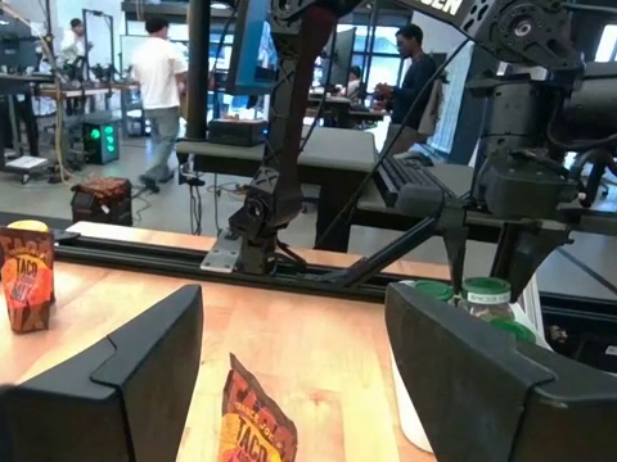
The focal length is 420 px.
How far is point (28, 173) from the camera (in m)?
4.387
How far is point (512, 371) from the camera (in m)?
0.062
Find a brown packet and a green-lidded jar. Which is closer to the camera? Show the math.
Brown packet: pixel (23, 244), depth ~ 48.6 cm
Green-lidded jar: pixel (486, 290), depth ~ 38.9 cm
Compare the depths: 38.9 < 48.6
Closer to the camera: green-lidded jar
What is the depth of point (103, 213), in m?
2.725
